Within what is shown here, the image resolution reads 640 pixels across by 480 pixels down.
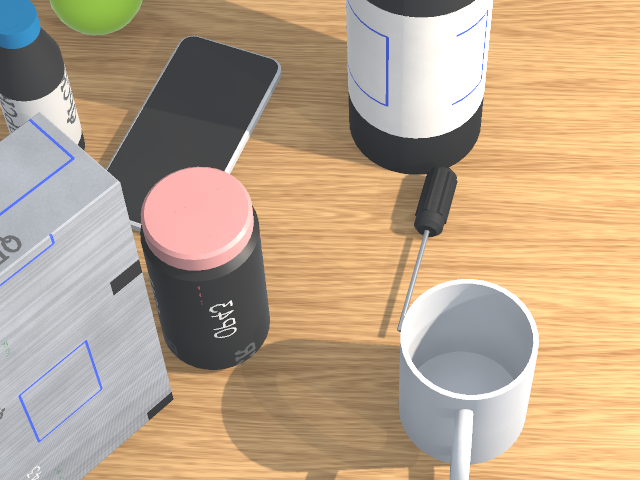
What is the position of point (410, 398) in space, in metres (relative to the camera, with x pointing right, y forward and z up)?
(0.051, 0.858, -0.089)

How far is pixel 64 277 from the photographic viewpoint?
74.2 centimetres

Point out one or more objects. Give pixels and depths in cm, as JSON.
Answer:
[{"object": "mug", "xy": [466, 359], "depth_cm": 92.3}, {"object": "bottle", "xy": [33, 72], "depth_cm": 92.8}]

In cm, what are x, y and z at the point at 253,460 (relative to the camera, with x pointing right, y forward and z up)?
(-3.9, 89.6, -12.8)

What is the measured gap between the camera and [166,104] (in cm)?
102.8

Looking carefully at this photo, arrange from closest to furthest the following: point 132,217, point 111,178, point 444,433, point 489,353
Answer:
point 111,178 → point 444,433 → point 489,353 → point 132,217

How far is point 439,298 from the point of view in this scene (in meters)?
0.87

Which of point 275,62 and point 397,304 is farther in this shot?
point 275,62

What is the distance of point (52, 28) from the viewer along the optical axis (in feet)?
3.54

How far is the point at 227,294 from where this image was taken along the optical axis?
2.801ft

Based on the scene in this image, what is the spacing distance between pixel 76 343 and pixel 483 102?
1.204ft

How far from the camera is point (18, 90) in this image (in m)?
0.93

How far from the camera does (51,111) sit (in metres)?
0.96

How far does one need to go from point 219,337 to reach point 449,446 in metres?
0.15

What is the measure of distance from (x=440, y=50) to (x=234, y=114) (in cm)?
18.0

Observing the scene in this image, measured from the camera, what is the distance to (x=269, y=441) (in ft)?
2.96

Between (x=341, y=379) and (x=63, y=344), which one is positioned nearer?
(x=63, y=344)

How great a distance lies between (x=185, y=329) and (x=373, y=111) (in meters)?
0.19
